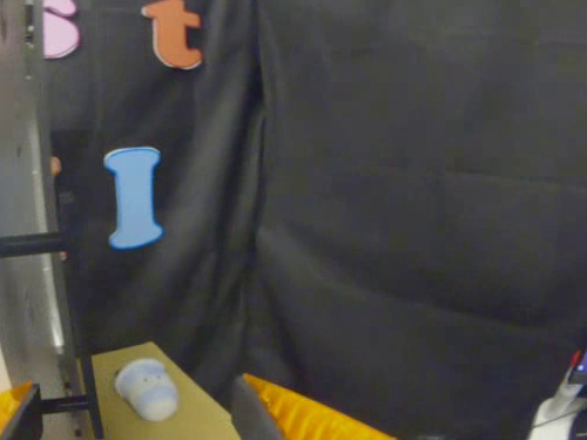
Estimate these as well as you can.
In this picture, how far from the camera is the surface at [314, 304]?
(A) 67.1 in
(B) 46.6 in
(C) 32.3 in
(B) 46.6 in
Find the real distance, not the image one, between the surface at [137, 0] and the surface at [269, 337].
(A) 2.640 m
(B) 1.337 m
(B) 1.337 m
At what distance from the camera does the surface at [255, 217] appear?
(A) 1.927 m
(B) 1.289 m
(B) 1.289 m
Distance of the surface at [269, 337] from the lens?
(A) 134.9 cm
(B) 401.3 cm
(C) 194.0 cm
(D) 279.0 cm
(A) 134.9 cm
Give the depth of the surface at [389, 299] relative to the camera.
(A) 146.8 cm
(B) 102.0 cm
(B) 102.0 cm
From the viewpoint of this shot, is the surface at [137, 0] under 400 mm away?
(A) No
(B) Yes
(A) No
